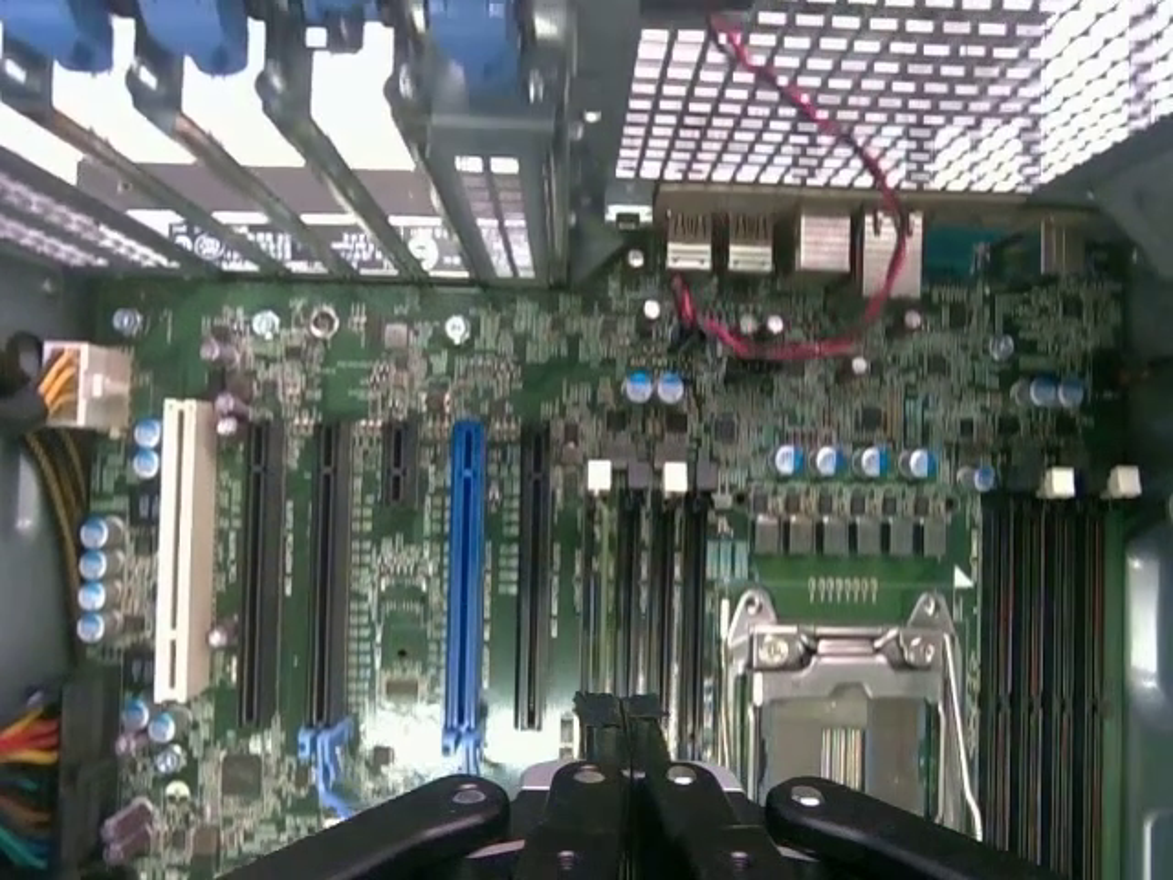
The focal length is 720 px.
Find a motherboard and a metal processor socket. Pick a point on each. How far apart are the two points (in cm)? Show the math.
Motherboard: pixel (409, 517), depth ≈ 22.3 cm
Metal processor socket: pixel (853, 706), depth ≈ 22.2 cm
Offset across the image ≈ 14.9 cm
Depth offset = 22.3 - 22.2 = 0.1 cm
Total distance = sqrt(offset across the image^2 + depth offset^2) = sqrt(14.9^2 + 0.1^2) = 14.9 cm
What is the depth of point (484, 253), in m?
0.19
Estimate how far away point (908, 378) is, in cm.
22.8
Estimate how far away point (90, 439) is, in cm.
21.7
